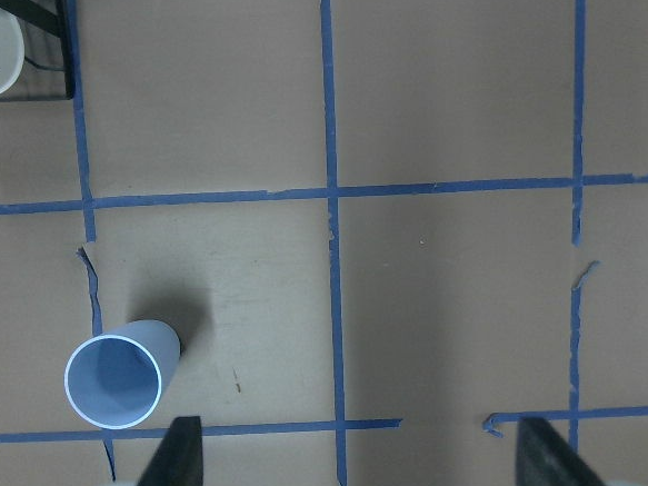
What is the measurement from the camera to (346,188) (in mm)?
508

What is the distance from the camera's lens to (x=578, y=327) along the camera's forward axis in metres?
0.527

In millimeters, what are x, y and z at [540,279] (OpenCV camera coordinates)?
(217, 37, 521)

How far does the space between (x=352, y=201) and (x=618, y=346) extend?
309 mm

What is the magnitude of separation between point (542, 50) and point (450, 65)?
89 mm

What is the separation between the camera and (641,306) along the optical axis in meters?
0.526

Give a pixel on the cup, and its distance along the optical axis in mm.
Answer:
(117, 378), 487 mm

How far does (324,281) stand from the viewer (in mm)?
517

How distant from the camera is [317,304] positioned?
519mm

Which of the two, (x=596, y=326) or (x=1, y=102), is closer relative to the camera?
(x=1, y=102)

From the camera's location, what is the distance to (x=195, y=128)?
49.9 cm

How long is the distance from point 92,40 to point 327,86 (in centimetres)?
22.8

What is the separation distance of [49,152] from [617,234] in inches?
22.27

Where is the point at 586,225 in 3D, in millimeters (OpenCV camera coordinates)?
(260, -18, 516)

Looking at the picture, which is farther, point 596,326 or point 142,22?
point 596,326

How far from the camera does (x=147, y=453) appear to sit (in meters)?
0.533

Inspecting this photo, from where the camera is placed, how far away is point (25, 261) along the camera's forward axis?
0.509 metres
